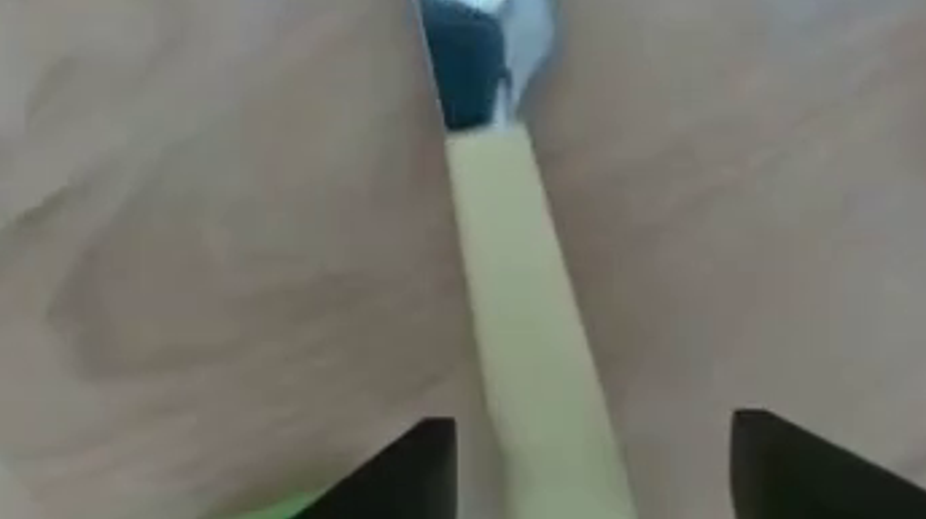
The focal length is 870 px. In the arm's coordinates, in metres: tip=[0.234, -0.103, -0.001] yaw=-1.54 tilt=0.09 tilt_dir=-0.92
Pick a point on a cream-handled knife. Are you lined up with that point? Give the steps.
Cream-handled knife: at (526, 380)
Where the gripper would land: (586, 442)
Error right in the picture ≈ -0.008 m
Error up in the picture ≈ 0.008 m
Picture right, in the arm's axes = (cos(yaw), sin(yaw)) = (cos(-1.54), sin(-1.54)) = (0.031, -1.000)
Picture up, in the arm's axes = (-sin(yaw), cos(yaw)) = (1.000, 0.031)
Move = error right × picture right + error up × picture up = -0.008 × (0.031, -1.000) + 0.008 × (1.000, 0.031) = (0.008, 0.008) m
Target = tip + move = (0.234, -0.103) + (0.008, 0.008) = (0.242, -0.095) m
Length of the move = √(0.008² + 0.008²) = 0.011 m
Lined up (within 0.02 m)? 0.011 < 0.02, so yes
